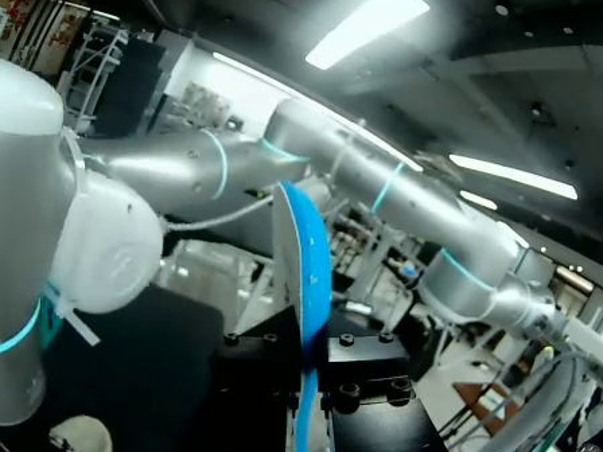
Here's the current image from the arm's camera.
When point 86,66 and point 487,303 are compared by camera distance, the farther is point 86,66.
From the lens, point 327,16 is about 2.90 metres away.
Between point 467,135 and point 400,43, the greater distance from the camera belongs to point 467,135.
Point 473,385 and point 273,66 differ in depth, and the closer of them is point 473,385.
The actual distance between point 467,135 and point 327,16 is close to 3.22 metres.
